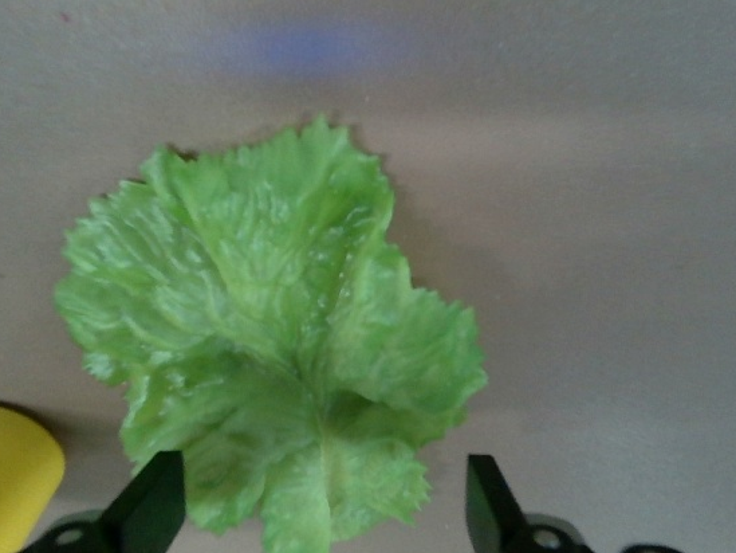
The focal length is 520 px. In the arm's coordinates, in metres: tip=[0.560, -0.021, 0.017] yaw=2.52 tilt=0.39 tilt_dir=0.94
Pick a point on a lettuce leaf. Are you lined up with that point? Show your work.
Lettuce leaf: at (270, 345)
Where the gripper would land: (330, 457)
Error right in the image ≈ -0.016 m
Error up in the image ≈ 0.041 m
Image right, in the arm's axes = (cos(yaw), sin(yaw)) = (cos(2.52), sin(2.52)) = (-0.813, 0.582)
Image up, in the arm's axes = (-sin(yaw), cos(yaw)) = (-0.582, -0.813)
Move = error right * image right + error up * image up = -0.016 * (-0.813, 0.582) + 0.041 * (-0.582, -0.813) = (-0.011, -0.043) m
Target = tip + move = (0.560, -0.021) + (-0.011, -0.043) = (0.549, -0.064) m
Distance to move = sqrt((-0.011)^2 + (-0.043)^2) = 0.044 m
Lined up (within 0.02 m)? 0.044 >= 0.02, so no
